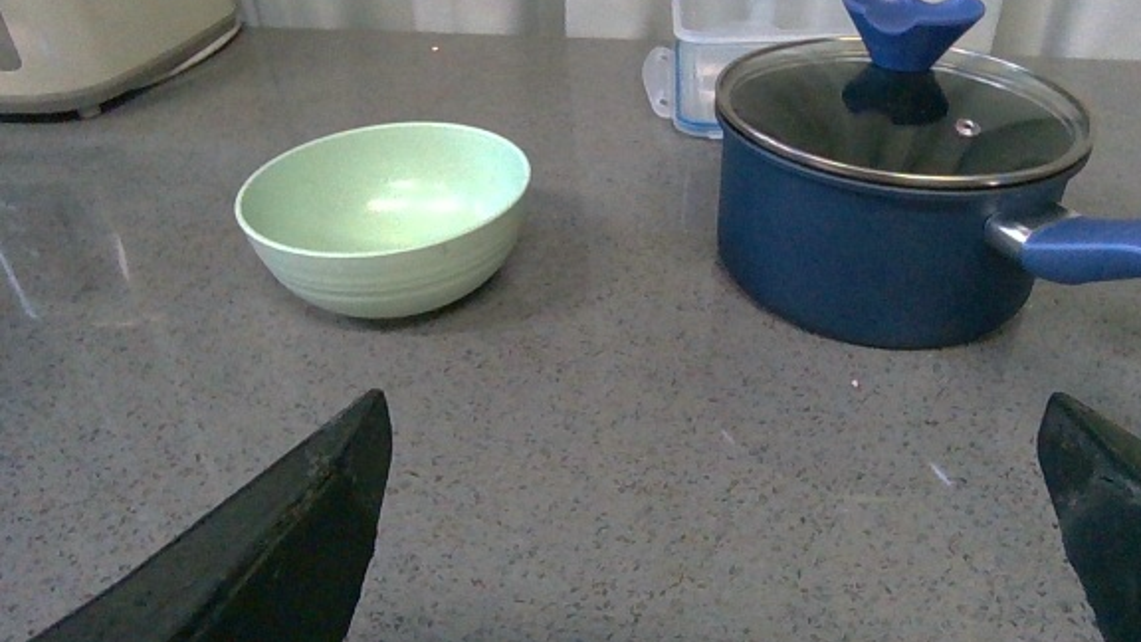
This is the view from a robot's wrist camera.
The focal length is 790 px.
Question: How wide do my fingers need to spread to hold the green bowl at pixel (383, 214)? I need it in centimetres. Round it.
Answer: around 11 centimetres

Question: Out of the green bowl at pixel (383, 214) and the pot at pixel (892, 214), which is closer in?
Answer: the pot

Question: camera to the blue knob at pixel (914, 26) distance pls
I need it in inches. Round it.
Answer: around 13 inches

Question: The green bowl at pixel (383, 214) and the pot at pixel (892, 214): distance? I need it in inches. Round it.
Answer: around 10 inches

